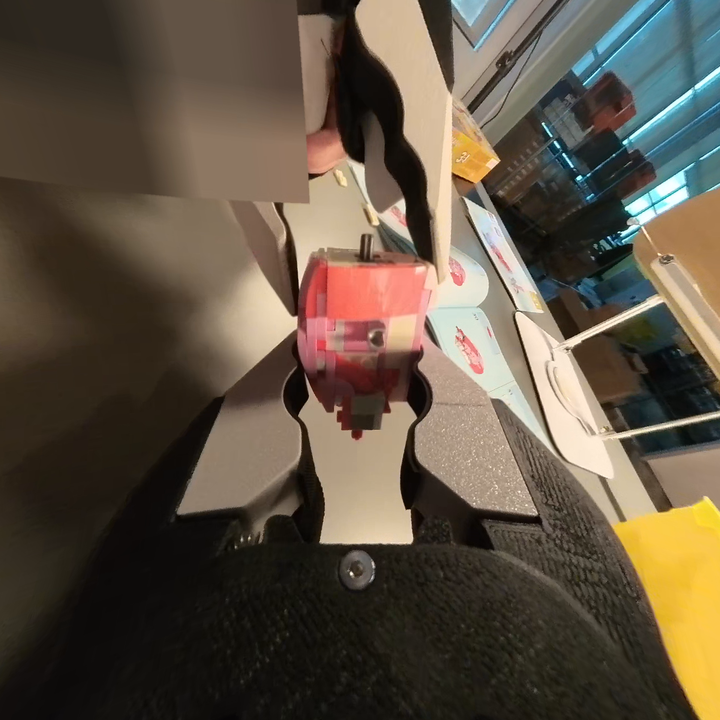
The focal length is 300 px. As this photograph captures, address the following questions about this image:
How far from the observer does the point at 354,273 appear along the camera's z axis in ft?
0.303

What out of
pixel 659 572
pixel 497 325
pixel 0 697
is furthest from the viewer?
pixel 497 325

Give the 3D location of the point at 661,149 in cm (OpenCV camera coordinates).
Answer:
(387.4, -270.4, 387.9)

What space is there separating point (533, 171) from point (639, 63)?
4.384 ft

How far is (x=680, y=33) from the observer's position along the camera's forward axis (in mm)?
2903

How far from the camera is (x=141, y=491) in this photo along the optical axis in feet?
0.219

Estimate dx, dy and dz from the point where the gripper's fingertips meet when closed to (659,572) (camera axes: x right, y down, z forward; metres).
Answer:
(0.217, 0.168, 0.066)

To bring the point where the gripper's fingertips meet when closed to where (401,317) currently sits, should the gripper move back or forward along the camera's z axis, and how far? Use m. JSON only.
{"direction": "back", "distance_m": 0.051}

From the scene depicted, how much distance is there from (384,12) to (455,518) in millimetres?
155

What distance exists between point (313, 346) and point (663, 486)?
4.349 m

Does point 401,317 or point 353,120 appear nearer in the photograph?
point 401,317

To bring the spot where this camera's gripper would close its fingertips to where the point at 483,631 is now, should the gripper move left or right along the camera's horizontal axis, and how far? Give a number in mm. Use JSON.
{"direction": "right", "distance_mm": 18}

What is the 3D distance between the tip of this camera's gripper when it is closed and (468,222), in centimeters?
46.5

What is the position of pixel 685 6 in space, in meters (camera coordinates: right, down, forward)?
(2.952, -3.207, 2.738)

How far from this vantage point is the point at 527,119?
3097mm

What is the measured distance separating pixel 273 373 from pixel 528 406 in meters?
0.338

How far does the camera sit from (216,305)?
0.552 ft

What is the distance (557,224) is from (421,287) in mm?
4877

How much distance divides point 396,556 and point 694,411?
4.897 metres

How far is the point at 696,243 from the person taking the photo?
1.155 ft

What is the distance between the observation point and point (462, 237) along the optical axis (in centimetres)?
46.6

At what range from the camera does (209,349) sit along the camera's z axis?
155mm

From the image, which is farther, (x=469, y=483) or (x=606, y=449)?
(x=606, y=449)

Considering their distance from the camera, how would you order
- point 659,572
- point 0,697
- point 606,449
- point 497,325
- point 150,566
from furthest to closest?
1. point 606,449
2. point 497,325
3. point 659,572
4. point 0,697
5. point 150,566

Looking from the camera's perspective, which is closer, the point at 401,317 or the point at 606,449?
the point at 401,317

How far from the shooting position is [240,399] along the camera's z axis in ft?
0.304

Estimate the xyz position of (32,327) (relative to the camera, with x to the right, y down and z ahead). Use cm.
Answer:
(-12.7, -1.2, 11.7)
